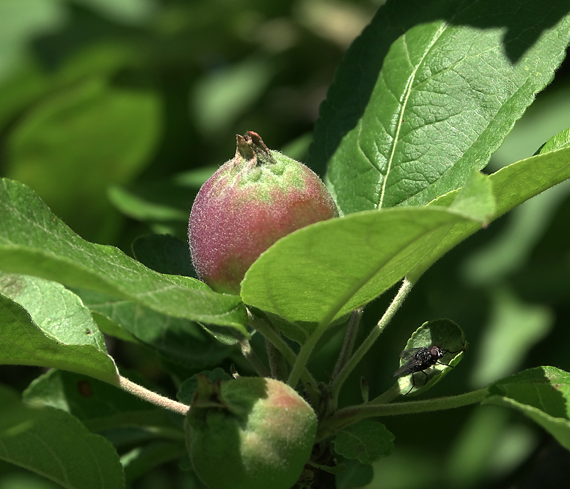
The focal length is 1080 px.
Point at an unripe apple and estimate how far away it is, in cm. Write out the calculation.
Pixel: (252, 210)
Edge pixels: (195, 268), (299, 162)
Size in the image = sqrt((299 - 195)^2 + (268 - 162)^2) = 148 px
Physical size ≈ 1.9 cm
Depth = focal length * physical size / size in the image = 1080 * 1.9 / 148 = 13.9 cm
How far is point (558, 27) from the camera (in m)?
0.16
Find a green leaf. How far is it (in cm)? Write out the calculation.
Pixel: (344, 262)
Edge pixels: (243, 299), (465, 216)
Size in the image = sqrt((465 - 243)^2 + (299 - 216)^2) = 237 px
Physical size ≈ 2.9 cm
Depth = focal length * physical size / size in the image = 1080 * 2.9 / 237 = 13.2 cm
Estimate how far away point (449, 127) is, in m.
0.16
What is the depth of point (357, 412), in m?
0.15
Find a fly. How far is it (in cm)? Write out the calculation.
Pixel: (421, 361)
Edge pixels: (393, 375), (464, 346)
Size in the image = sqrt((464 - 393)^2 + (375 - 346)^2) = 77 px
Physical size ≈ 1.1 cm
Depth = focal length * physical size / size in the image = 1080 * 1.1 / 77 = 15.4 cm
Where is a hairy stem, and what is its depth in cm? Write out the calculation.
Pixel: (393, 411)
Edge pixels: (320, 424), (486, 393)
Size in the image = sqrt((486 - 320)^2 + (424 - 393)^2) = 169 px
Physical size ≈ 2.4 cm
Depth = focal length * physical size / size in the image = 1080 * 2.4 / 169 = 15.3 cm
